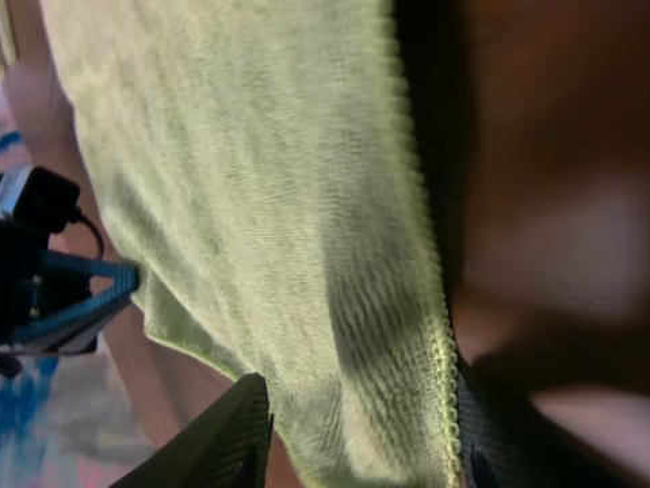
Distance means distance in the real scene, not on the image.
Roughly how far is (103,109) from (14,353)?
6.75 inches

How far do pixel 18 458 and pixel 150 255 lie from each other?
3.428 ft

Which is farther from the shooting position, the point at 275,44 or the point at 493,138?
the point at 275,44

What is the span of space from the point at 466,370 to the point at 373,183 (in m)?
0.045

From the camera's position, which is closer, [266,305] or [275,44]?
[275,44]

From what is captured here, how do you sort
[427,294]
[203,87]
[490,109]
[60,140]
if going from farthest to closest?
[60,140], [203,87], [427,294], [490,109]

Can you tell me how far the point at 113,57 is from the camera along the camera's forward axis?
21.6 cm

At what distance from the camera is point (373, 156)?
0.095 metres

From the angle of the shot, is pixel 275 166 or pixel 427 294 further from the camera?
pixel 275 166

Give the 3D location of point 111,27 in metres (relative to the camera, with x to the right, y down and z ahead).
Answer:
(-0.096, -0.098, 0.205)

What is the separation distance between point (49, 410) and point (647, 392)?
1.270m

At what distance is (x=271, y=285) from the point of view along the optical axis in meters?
0.155

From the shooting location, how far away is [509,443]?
0.063 meters

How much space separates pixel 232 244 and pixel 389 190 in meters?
0.093

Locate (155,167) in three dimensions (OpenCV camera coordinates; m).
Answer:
(-0.080, -0.036, 0.215)

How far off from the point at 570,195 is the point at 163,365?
0.424 m

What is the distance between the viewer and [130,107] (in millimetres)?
215

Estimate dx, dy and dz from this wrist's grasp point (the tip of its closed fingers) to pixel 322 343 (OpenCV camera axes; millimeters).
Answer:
(-7, -3, 43)

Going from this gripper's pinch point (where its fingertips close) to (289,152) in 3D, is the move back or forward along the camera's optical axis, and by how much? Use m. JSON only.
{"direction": "forward", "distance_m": 0.027}

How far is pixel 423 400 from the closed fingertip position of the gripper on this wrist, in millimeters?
18

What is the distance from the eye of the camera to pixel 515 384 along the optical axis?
3.25 inches

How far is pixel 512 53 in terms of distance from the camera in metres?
0.063

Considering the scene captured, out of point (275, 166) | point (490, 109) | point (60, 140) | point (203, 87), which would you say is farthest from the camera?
point (60, 140)

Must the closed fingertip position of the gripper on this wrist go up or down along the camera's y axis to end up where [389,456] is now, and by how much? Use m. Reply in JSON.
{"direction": "down", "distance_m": 0.021}

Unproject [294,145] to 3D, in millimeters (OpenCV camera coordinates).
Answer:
(-8, -26, 118)

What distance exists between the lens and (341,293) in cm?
11.3

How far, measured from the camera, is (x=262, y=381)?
0.093 metres
